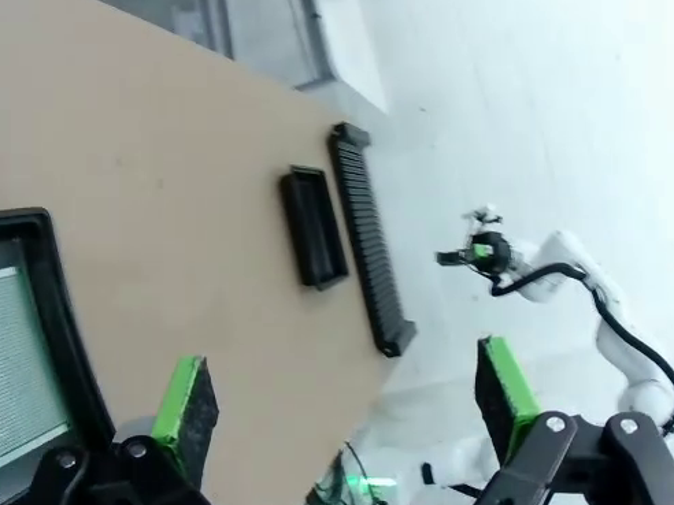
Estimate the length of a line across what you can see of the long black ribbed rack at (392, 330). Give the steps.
Real size: about 47.4 cm
Opposite edges: (344, 123), (400, 354)
Apparent size = sqrt((400 - 344)^2 + (354 - 123)^2) = 238 px
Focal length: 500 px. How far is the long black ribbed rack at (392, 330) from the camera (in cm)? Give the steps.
Distance = focal length * real size / apparent size = 500 * 47.4 / 238 = 99.6 cm
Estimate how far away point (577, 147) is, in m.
1.96
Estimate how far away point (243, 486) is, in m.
0.44
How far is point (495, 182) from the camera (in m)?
2.07
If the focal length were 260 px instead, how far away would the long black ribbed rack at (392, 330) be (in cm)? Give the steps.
Distance = focal length * real size / apparent size = 260 * 47.4 / 238 = 51.8 cm
